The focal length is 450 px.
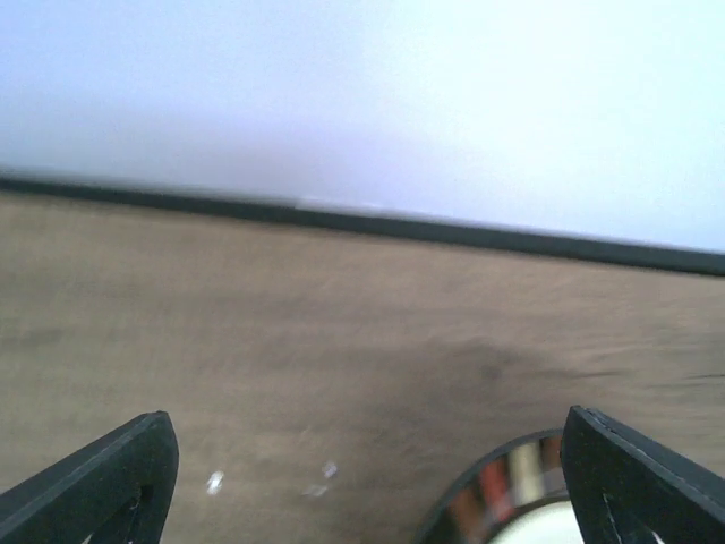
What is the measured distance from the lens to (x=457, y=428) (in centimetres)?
26.9

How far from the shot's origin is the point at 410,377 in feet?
0.91

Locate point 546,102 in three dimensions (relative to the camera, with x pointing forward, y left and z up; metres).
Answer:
(0.260, -0.106, 0.102)

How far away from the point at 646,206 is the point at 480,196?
135mm

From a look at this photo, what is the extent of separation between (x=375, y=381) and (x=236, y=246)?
129mm

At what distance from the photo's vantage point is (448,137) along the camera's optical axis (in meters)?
0.29

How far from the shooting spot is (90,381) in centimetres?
24.5

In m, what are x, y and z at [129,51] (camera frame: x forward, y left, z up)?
(0.233, 0.126, 0.119)

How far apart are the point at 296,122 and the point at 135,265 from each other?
0.446 feet

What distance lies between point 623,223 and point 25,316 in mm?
433

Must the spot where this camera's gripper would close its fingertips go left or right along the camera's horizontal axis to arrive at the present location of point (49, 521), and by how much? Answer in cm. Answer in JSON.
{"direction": "left", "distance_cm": 4.0}

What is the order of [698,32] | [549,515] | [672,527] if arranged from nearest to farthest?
[672,527], [549,515], [698,32]

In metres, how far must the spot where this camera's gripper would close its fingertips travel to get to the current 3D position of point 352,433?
0.17

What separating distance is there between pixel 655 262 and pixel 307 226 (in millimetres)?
294

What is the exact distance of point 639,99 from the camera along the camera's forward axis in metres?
0.26

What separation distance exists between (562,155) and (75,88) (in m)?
0.30

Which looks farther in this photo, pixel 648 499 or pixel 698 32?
pixel 698 32

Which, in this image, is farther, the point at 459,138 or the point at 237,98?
the point at 459,138

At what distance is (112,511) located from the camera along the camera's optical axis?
0.06 meters

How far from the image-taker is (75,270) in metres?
0.27

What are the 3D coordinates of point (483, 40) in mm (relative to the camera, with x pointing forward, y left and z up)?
(225, -59, 121)

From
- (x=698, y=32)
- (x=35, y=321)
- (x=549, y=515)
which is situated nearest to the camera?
(x=549, y=515)

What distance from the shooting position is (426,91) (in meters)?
0.25

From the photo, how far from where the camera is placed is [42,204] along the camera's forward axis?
0.945ft

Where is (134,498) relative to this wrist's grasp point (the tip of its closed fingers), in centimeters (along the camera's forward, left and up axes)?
(-2.5, 3.8, -0.1)

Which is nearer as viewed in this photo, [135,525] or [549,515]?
[135,525]

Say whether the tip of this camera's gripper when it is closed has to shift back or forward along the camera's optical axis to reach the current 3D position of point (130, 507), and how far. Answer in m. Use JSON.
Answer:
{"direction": "back", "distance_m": 0.026}
